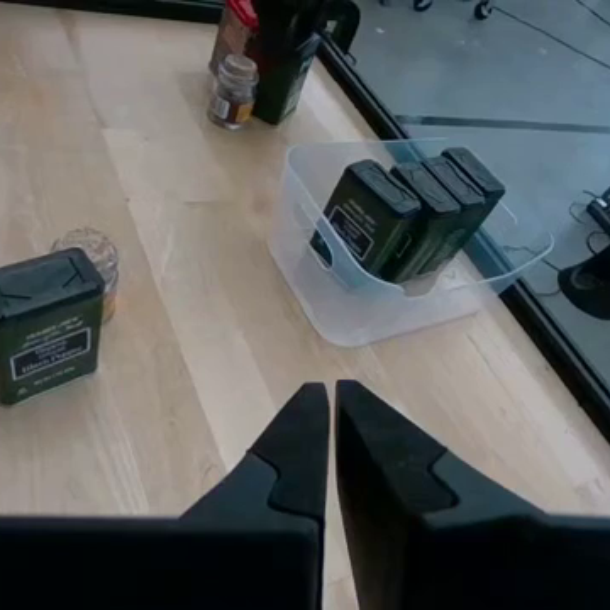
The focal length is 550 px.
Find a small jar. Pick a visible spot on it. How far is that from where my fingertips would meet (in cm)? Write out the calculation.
Where the fingertips would meet: at (329, 400), depth ≈ 10.9 cm
Small jar: at (236, 73), depth ≈ 50.5 cm
Ahead = object depth - fingertip depth = 50.5 - 10.9 = 39.6 cm
Right of the fingertips ≈ -4.7 cm
Down from the fingertips ≈ -23.3 cm
Total distance = √(ahead² + right² + down²) = √(39.6² + (-4.7)² + (-23.3)²) = 46.2 cm
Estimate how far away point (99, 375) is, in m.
0.33
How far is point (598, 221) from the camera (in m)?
2.42
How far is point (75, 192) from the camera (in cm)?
42.2
